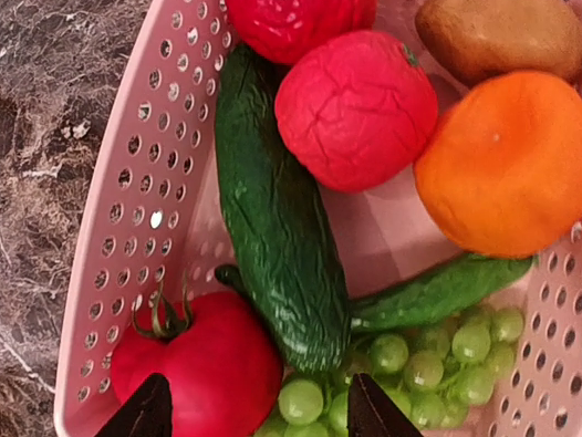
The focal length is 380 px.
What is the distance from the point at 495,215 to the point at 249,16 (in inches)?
5.15

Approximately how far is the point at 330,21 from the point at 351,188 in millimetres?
74

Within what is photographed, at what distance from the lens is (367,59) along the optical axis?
0.426ft

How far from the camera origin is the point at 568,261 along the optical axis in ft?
0.463

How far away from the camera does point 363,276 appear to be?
192 millimetres

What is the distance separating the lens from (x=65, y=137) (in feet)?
0.777

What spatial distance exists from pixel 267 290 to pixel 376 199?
0.264 feet

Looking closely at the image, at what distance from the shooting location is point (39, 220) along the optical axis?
23.8cm

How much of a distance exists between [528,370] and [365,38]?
0.538 ft

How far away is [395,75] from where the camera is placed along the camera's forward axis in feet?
0.424

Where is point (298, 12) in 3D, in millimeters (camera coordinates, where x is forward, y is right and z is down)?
(145, 4, -87)

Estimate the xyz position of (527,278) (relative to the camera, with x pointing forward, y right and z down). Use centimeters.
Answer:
(17.0, 12.3, 3.2)

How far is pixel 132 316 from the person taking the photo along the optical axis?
0.168 meters

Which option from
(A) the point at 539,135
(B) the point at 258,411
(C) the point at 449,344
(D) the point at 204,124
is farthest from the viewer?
(D) the point at 204,124

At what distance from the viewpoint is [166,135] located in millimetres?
165

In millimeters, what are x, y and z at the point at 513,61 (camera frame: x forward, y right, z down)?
(134, 97, -65)

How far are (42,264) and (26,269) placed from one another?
0.021 metres

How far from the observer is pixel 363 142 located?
0.452ft

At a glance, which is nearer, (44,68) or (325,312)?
(325,312)

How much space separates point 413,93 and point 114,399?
0.196 metres

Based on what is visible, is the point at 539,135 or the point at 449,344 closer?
the point at 539,135

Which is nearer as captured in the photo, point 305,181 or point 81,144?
point 305,181

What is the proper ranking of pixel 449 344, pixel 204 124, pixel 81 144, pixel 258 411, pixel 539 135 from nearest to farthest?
pixel 539 135 → pixel 258 411 → pixel 449 344 → pixel 204 124 → pixel 81 144
